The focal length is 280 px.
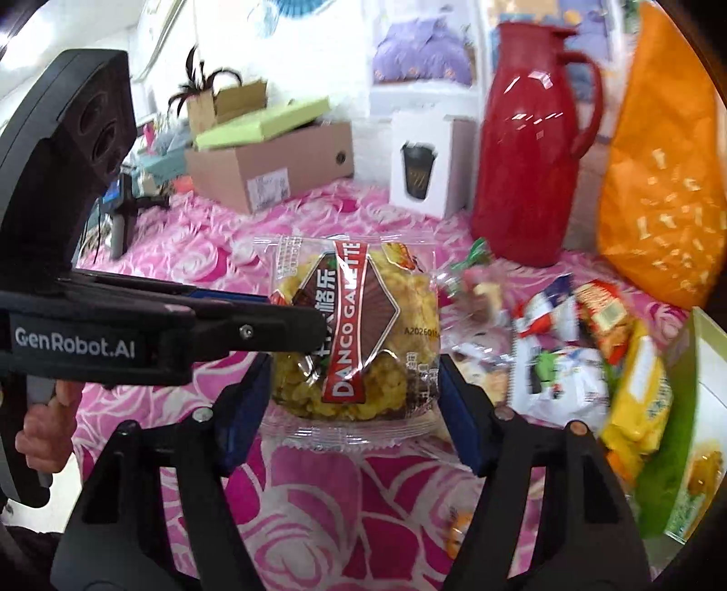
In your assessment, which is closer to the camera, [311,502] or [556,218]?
[311,502]

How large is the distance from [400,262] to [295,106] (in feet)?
1.470

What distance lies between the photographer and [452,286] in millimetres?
224

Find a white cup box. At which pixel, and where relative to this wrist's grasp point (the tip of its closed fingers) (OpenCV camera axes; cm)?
[423,168], offset (10.0, -19.9, 22.5)

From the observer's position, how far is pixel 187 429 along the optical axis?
62 mm

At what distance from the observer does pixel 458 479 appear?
13.3cm

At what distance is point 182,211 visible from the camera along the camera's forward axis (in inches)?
20.27

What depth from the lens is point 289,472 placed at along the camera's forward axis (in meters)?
0.147

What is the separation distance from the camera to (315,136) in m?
0.453

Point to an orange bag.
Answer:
(664,182)

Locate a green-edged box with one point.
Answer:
[682, 455]

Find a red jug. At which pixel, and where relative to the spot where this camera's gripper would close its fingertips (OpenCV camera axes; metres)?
[527, 159], offset (0.190, -0.173, 0.106)

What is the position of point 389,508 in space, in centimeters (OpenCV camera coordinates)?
(2.3, 13.1, 12.5)

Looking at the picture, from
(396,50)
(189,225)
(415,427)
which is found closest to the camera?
(415,427)

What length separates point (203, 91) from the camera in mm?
557

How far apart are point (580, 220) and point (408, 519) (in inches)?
16.61

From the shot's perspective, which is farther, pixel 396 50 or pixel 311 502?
pixel 396 50

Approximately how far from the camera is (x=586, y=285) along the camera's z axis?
190 mm

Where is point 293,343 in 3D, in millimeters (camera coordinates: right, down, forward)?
(-21, 20, 98)

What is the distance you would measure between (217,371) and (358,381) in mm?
161

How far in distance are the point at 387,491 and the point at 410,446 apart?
1.31 inches

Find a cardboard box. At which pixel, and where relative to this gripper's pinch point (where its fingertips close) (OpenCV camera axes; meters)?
(273,168), offset (-0.130, -0.232, 0.296)
